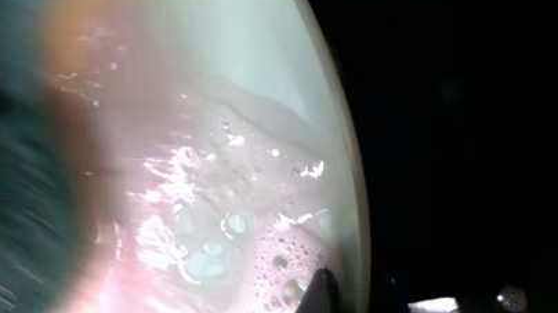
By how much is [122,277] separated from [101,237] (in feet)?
0.04

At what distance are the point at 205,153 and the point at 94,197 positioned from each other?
0.125 feet

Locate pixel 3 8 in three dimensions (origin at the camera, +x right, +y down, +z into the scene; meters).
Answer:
(-0.065, -0.035, 0.114)

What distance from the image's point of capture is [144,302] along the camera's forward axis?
0.12 m

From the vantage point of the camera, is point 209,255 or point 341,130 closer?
point 341,130

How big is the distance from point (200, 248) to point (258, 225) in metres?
0.02

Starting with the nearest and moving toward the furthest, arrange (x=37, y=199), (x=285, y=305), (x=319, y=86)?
(x=319, y=86) → (x=285, y=305) → (x=37, y=199)

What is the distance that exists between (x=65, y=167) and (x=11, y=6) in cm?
4.0

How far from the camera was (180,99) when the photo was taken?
3.99 inches

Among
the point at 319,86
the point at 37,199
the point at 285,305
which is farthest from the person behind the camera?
the point at 37,199

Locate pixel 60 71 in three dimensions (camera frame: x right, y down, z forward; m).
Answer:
(-0.052, -0.021, 0.114)

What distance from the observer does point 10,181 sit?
13.5cm

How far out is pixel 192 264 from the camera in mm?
114

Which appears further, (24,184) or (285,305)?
(24,184)

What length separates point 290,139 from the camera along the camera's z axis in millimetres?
92

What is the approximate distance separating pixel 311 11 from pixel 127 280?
0.286ft

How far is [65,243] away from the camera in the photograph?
132 millimetres

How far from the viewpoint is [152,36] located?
9.9 centimetres

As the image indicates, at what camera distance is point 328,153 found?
89 millimetres

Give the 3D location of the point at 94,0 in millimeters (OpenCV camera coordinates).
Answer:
(-40, -34, 103)

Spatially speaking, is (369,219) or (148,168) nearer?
(369,219)

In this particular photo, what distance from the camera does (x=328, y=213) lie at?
0.304 ft
